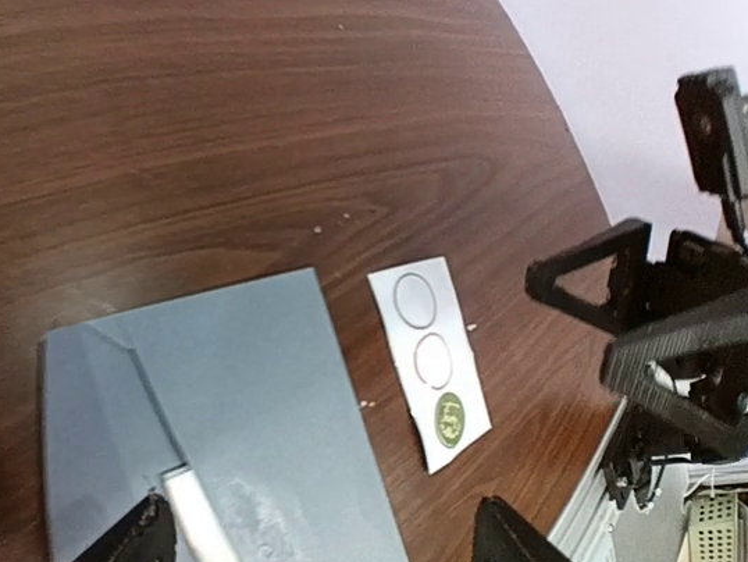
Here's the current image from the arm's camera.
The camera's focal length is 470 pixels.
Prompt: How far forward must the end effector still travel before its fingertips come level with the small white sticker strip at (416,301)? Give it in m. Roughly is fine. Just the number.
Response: 0.17

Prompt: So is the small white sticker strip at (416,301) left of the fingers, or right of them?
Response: right

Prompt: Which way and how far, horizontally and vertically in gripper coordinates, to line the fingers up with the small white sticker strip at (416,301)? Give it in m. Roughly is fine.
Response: 0.05 to the right / 0.03 down

